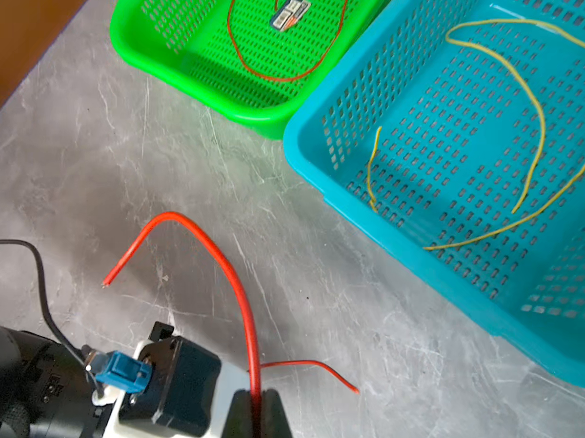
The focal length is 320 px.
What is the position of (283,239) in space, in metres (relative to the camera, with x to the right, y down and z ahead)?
(-0.012, 0.022, 0.353)

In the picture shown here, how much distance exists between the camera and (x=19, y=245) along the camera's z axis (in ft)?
1.286

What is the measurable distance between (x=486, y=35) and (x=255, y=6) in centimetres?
29.0

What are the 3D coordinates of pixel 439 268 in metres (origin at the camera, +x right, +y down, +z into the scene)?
(0.097, 0.031, 0.223)

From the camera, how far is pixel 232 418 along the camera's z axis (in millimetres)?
78

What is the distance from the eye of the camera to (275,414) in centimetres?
8.0

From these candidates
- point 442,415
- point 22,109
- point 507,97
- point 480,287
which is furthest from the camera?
point 22,109

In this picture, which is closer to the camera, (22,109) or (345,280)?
(345,280)

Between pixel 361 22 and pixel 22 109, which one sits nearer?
pixel 361 22

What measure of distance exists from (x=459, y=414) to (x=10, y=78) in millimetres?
774

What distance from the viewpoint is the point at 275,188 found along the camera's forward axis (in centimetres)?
37.2

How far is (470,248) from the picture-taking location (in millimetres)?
326

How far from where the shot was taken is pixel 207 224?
0.369 m

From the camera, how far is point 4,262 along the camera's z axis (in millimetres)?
387

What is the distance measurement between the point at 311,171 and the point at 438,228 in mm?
157

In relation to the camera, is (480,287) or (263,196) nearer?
(480,287)

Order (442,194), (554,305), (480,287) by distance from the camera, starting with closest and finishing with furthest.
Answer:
(554,305) → (480,287) → (442,194)

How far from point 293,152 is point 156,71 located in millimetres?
173

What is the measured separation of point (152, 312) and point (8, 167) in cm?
31.7

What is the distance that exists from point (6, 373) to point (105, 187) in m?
0.301

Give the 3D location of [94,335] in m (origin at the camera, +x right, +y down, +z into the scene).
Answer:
(-0.229, 0.125, 0.346)

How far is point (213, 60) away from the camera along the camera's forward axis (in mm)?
434

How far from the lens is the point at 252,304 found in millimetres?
336
